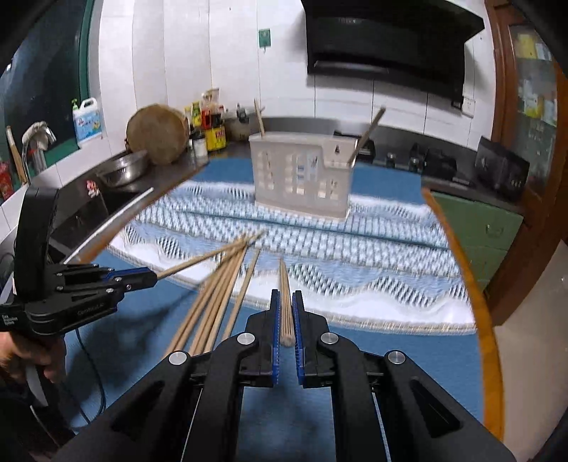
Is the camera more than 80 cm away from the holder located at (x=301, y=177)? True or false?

False

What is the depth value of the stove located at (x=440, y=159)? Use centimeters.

79.7 cm

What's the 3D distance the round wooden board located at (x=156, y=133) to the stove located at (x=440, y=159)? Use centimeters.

133.6 cm

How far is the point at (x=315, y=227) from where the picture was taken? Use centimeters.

38.2 cm

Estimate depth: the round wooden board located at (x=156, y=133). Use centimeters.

78.3 cm

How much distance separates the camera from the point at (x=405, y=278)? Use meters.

0.279 m

